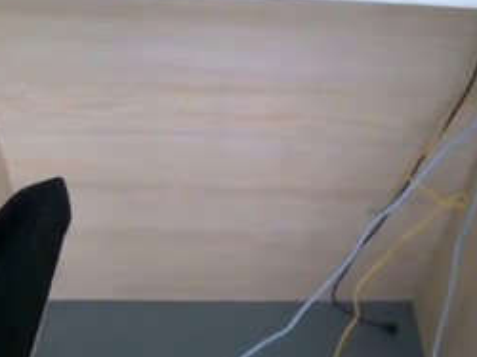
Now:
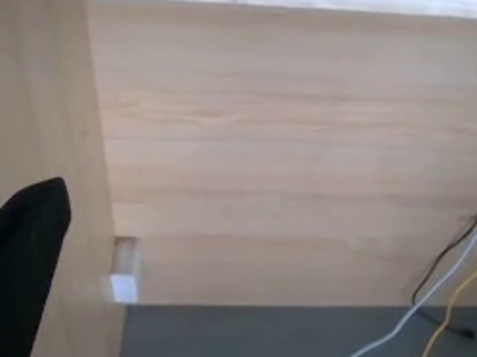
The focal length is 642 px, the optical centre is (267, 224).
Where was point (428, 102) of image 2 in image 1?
[315, 92]
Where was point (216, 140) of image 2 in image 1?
[108, 132]
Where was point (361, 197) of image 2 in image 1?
[265, 190]
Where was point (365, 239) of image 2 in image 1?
[276, 233]
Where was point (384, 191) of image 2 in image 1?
[287, 184]
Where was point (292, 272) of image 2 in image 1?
[208, 266]
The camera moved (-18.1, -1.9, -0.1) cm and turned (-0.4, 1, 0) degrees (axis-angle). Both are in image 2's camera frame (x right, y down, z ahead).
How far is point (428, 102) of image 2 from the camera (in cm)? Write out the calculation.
Match in image 1: (315, 92)
Lens distortion: small
Corrected for the turn = (315, 92) rotated by (0.4, -1, 0) degrees = (304, 87)
Parallax in x = 304 - 428 = -124 px
Pixels from centre = 304 - 267 = 37 px
Depth = (focal length * move right - pixels from centre * move ahead) / parallax = (642 * (-18.1) - 37 * (-0.1)) / (-124) = (-11620.2 - (-3.7)) / (-124) = -11616.5 / (-124) = 93.7 cm
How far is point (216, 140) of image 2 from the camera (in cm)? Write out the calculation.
Match in image 1: (108, 132)
Lens distortion: small
Corrected for the turn = (108, 132) rotated by (0.4, -1, 0) degrees = (96, 127)
Parallax in x = 96 - 216 = -120 px
Pixels from centre = 96 - 267 = -171 px
Depth = (focal length * move right - pixels from centre * move ahead) / parallax = (642 * (-18.1) - (-171) * (-0.1)) / (-120) = (-11620.2 - 17.1) / (-120) = -11637.3 / (-120) = 97.0 cm
